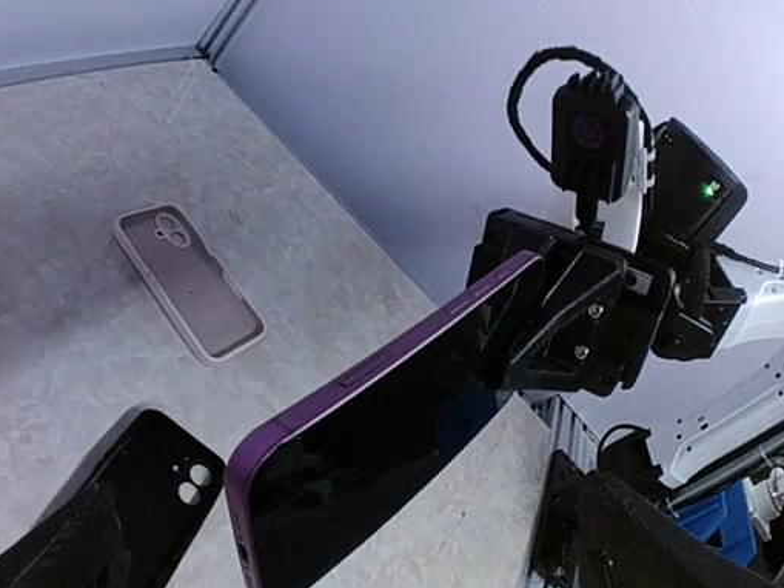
is the phone case seen at (214, 319) on the gripper's right side
Yes or no? Answer: No
the depth at the phone case seen at (214, 319)? Reply in plain English. Answer: Its depth is about 17.4 inches.
Going 0.4 inches along the direction the fingers point: short of the purple slab phone seen at (318, 477) still? Yes or no? Answer: Yes
